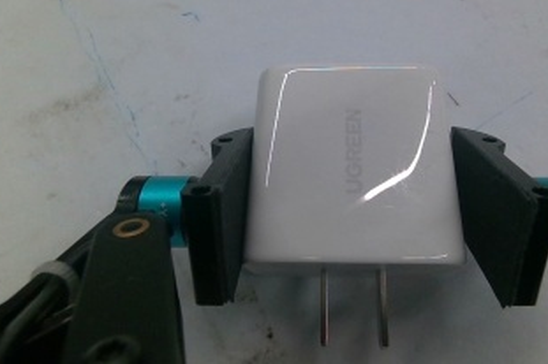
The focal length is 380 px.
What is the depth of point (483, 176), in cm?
8.0
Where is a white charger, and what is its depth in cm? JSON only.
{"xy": [353, 201], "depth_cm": 8.0}
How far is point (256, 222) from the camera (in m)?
0.080
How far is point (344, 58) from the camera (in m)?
0.129
